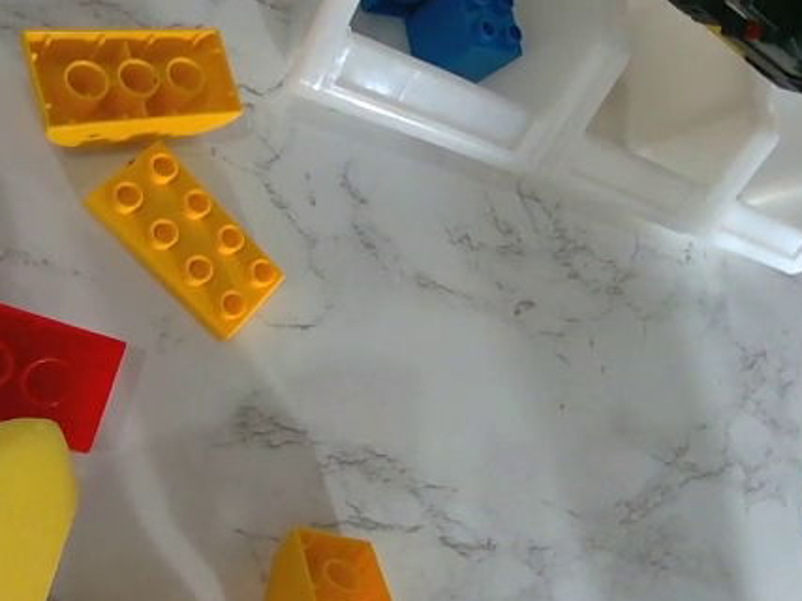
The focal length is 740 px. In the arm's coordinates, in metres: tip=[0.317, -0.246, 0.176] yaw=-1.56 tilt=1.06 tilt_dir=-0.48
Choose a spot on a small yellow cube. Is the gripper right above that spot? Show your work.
Small yellow cube: pixel (327, 600)
Going straight down, the gripper lands at: (87, 482)
Offset right in the picture: about 0.067 m
Offset up in the picture: about -0.032 m
Picture right, in the arm's axes = (cos(yaw), sin(yaw)) = (cos(-1.56), sin(-1.56)) = (0.011, -1.000)
Picture up, in the arm's axes = (-sin(yaw), cos(yaw)) = (1.000, 0.011)
Move = offset right * picture right + offset up * picture up = 0.067 * (0.011, -1.000) + (-0.032) * (1.000, 0.011) = (-0.031, -0.067) m
New position = tip + move = (0.317, -0.246) + (-0.031, -0.067) = (0.286, -0.313) m
Distance to move = sqrt((-0.031)^2 + (-0.067)^2) = 0.074 m
Lined up (within 0.02 m)? 0.074 >= 0.02, so no
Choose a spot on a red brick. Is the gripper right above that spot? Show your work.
Red brick: pixel (10, 370)
Going straight down, the gripper lands at: (87, 482)
Offset right in the picture: about -0.029 m
Offset up in the picture: about 0.026 m
Picture right, in the arm's axes = (cos(yaw), sin(yaw)) = (cos(-1.56), sin(-1.56)) = (0.011, -1.000)
Picture up, in the arm's axes = (-sin(yaw), cos(yaw)) = (1.000, 0.011)
Move = offset right * picture right + offset up * picture up = -0.029 * (0.011, -1.000) + 0.026 * (1.000, 0.011) = (0.026, 0.029) m
New position = tip + move = (0.317, -0.246) + (0.026, 0.029) = (0.343, -0.217) m
Distance to move = sqrt(0.026^2 + 0.029^2) = 0.039 m
Lined up (within 0.02 m)? 0.039 >= 0.02, so no
